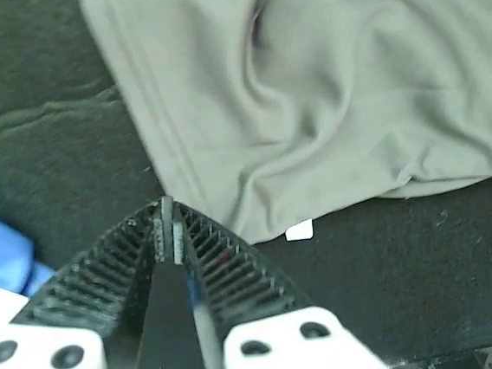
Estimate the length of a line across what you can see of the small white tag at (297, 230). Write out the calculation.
Real size ≈ 1.7 cm
Opposite edges: (285, 232), (313, 228)
Apparent size = √((313 − 285)² + (232 − 228)²) = 28 px
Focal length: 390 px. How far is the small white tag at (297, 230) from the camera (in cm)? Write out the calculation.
Depth = focal length × real size / apparent size = 390 × 1.7 / 28 = 23.7 cm
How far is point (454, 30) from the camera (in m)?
0.205
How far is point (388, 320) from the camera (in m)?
0.266
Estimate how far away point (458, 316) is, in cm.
26.7
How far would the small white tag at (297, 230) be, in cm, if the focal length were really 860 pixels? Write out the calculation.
Depth = focal length × real size / apparent size = 860 × 1.7 / 28 = 52.2 cm
